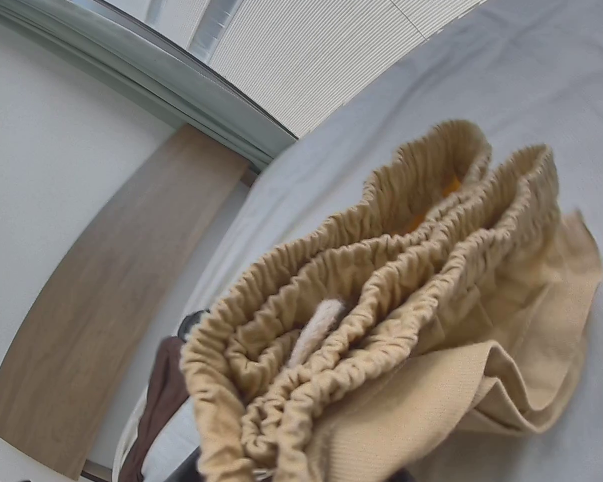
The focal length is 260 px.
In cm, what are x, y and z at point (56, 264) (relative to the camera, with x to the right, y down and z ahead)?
(-87.2, 6.5, 69.4)

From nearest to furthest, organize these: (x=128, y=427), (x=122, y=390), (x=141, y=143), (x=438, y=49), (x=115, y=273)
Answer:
(x=438, y=49), (x=128, y=427), (x=122, y=390), (x=115, y=273), (x=141, y=143)

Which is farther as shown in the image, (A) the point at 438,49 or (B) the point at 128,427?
(B) the point at 128,427

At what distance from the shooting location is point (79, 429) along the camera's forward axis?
1.697 ft

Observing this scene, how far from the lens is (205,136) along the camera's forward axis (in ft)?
3.923

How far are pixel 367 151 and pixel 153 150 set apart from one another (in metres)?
1.077

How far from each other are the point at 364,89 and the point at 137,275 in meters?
1.001

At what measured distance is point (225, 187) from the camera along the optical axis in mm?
1159

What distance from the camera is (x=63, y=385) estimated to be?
1.790 feet

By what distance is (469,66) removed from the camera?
326 mm

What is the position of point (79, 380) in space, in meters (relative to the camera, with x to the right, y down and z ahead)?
(-0.709, 0.433, 0.583)

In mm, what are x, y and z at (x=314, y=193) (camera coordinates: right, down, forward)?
(26, -93, 507)

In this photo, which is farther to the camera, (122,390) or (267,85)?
(267,85)

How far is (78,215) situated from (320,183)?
937 mm

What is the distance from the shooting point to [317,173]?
57.8 centimetres

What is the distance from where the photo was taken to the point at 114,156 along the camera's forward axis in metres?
0.963

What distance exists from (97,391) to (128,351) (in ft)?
0.569

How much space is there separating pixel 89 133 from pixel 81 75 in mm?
428

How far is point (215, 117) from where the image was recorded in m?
1.074

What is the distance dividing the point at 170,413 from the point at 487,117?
597 mm

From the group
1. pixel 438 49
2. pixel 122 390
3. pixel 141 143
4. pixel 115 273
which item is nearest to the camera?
pixel 438 49

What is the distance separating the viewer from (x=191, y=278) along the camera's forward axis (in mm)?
941

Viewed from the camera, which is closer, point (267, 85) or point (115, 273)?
point (115, 273)
